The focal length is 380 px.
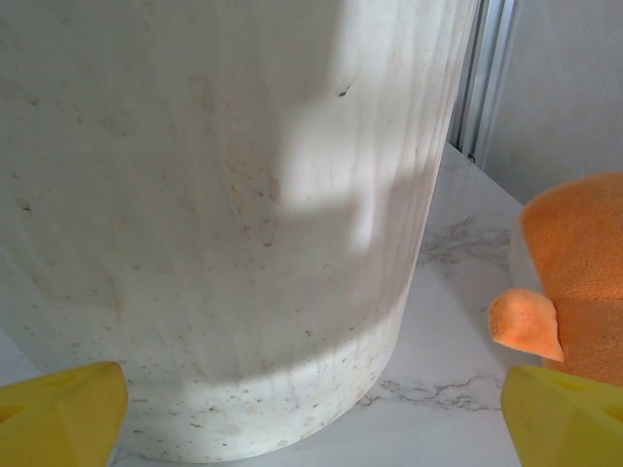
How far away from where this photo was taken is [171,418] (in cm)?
14.9

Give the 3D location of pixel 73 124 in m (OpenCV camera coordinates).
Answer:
(-0.045, -0.021, 0.072)

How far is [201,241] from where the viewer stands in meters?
0.094

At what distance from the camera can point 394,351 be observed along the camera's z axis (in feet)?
0.745

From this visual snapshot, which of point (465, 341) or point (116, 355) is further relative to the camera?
point (465, 341)

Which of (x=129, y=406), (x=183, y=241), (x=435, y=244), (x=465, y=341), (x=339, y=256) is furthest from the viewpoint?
(x=435, y=244)

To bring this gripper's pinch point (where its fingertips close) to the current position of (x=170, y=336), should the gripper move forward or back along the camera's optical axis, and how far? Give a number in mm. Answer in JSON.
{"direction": "forward", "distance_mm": 21}

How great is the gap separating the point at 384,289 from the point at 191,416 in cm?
9.0

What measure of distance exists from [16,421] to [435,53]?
0.116 m

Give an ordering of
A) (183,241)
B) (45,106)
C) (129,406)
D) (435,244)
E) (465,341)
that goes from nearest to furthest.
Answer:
(45,106), (183,241), (129,406), (465,341), (435,244)

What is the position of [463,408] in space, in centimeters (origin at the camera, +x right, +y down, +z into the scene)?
(7.9, 8.9, 19.7)

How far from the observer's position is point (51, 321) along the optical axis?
110 mm

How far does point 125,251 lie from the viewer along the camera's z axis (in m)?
0.092

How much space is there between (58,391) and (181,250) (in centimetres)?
3.8

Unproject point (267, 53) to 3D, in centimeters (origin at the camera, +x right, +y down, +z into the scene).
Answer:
(-0.8, -3.5, 7.2)

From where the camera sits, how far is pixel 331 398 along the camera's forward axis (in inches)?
6.78

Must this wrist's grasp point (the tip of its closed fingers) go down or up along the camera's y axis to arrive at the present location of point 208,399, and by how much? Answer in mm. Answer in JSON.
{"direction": "down", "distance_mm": 24}

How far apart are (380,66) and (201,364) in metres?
0.103

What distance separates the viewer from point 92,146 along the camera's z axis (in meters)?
0.075

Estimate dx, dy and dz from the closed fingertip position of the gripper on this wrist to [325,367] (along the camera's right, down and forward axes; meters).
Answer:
(0.005, 0.016, 0.058)

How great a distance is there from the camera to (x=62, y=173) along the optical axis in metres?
0.079

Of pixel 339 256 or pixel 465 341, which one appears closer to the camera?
pixel 339 256

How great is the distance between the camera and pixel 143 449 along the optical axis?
175 millimetres

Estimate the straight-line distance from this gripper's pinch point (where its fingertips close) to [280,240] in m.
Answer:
0.037

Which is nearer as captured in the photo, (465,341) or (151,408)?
(151,408)

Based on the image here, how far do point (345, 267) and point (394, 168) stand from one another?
0.034 m
